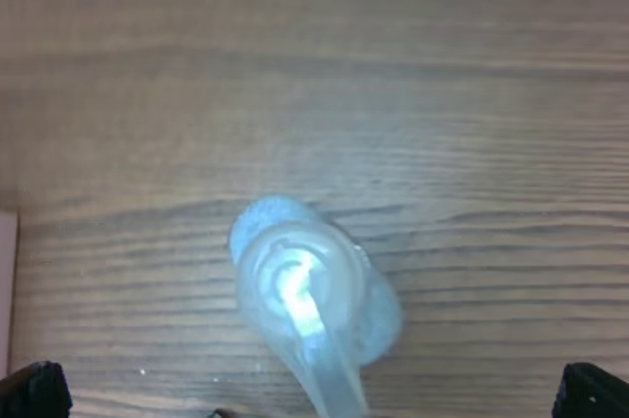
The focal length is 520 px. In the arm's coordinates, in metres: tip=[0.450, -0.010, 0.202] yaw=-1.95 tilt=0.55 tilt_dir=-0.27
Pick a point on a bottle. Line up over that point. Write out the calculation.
Bottle: pixel (317, 300)
Going straight down, the gripper lands at: (321, 331)
Gap right in the picture ~ -0.001 m
Gap up in the picture ~ 0.011 m
Picture right, in the arm's axes = (cos(yaw), sin(yaw)) = (cos(-1.95), sin(-1.95)) = (-0.370, -0.929)
Picture up, in the arm's axes = (-sin(yaw), cos(yaw)) = (0.929, -0.370)
Move = gap right * picture right + gap up * picture up = -0.001 * (-0.370, -0.929) + 0.011 * (0.929, -0.370) = (0.011, -0.003) m
Goal = tip + move = (0.450, -0.010) + (0.011, -0.003) = (0.461, -0.013) m
Length of the move = sqrt(0.011**2 + (-0.003)**2) = 0.011 m
Lined up before the move (within 0.02 m)? 0.011 < 0.02, so yes
